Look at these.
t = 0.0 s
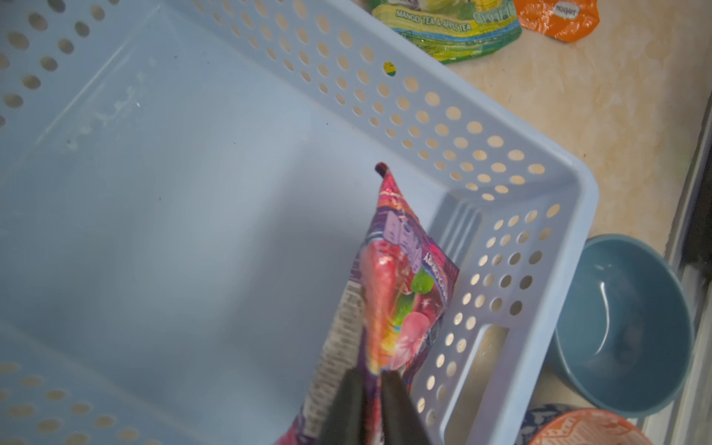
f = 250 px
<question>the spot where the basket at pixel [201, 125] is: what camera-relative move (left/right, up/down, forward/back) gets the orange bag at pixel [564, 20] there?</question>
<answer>left: 31.0 cm, down: 12.2 cm and back: 6.4 cm</answer>
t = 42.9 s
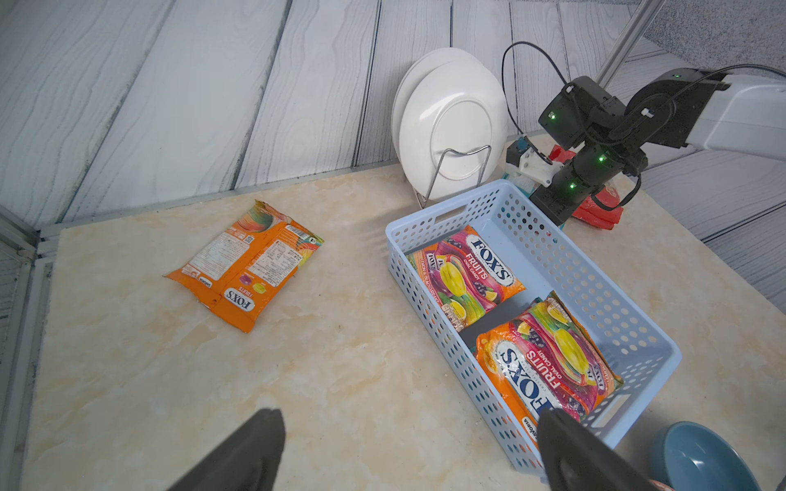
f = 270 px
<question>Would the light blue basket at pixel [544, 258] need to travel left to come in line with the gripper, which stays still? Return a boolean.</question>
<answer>true</answer>
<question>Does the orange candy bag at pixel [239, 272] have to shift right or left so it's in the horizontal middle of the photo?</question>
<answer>right</answer>
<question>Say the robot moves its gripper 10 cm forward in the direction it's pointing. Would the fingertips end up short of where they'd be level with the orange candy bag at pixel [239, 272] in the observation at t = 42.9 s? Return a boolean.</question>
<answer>true</answer>
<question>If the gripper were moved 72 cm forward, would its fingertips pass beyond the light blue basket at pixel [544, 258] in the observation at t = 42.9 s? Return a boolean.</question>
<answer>true</answer>
